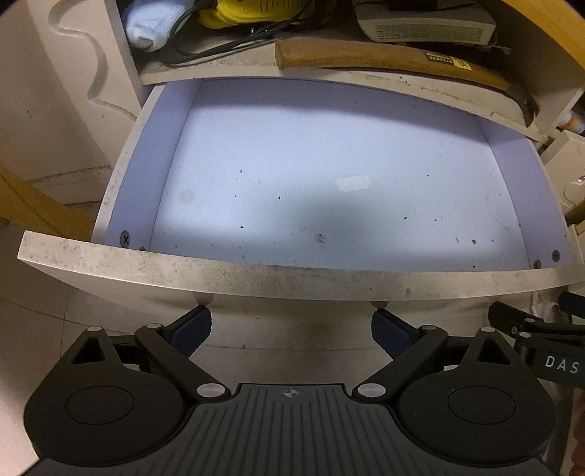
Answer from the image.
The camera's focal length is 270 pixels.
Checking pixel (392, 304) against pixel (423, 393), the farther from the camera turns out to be pixel (392, 304).
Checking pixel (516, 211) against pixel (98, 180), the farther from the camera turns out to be pixel (98, 180).
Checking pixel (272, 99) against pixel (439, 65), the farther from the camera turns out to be pixel (272, 99).
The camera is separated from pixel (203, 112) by 27.3 centimeters.
